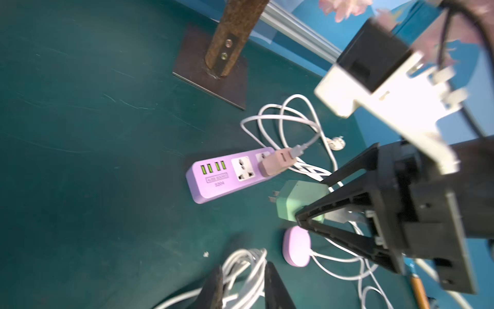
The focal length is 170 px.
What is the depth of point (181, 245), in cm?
21.4
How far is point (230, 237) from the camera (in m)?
0.249
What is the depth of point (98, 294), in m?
0.164
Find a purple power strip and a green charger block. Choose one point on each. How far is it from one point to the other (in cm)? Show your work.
Purple power strip: at (218, 176), depth ≈ 23.6 cm
Green charger block: at (299, 193), depth ≈ 17.2 cm
Difference in the image plane ≈ 9.0 cm
Depth difference = 23.6 - 17.2 = 6.4 cm
Distance = √(difference in the image plane² + depth difference²) = √(9.0² + 6.4²) = 11.0 cm
